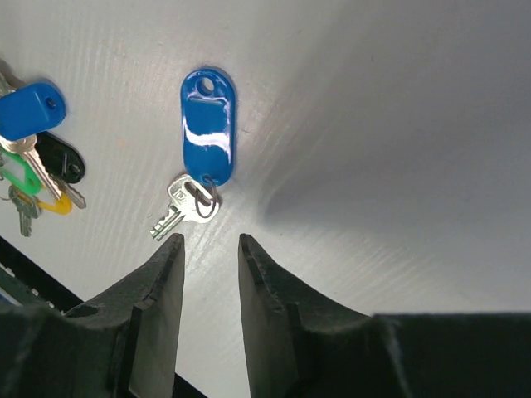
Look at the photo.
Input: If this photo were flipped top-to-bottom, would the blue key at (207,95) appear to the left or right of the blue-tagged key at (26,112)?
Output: right
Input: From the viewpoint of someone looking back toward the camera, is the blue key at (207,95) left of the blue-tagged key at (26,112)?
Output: yes
